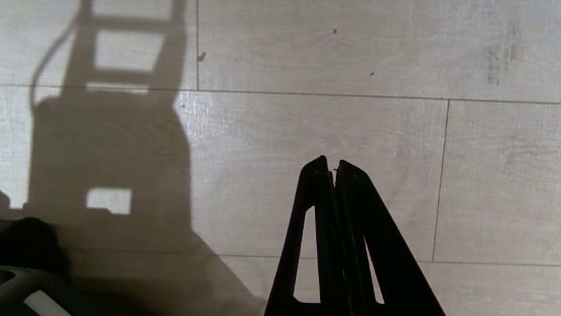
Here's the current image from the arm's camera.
Estimate the camera's range to the spot at pixel 546,173. (in inches) Roughly is fine. Leave out the unit.
19
Need depth of the spot at pixel 168,195 from the camera. (in inches) Roughly is fine. Leave out the unit.
20
The spot at pixel 546,173 from the spot at pixel 497,47, distance (inches)? Roughly is fine. Leave out the unit.
6
Estimate the real-world distance between the spot at pixel 168,195 and the spot at pixel 222,272. (in inches) Roughly is fine. Leave out the unit.
5
Tell me the distance between the camera and the spot at pixel 222,272. (in inches) Roughly is fine. Leave out the unit.
20
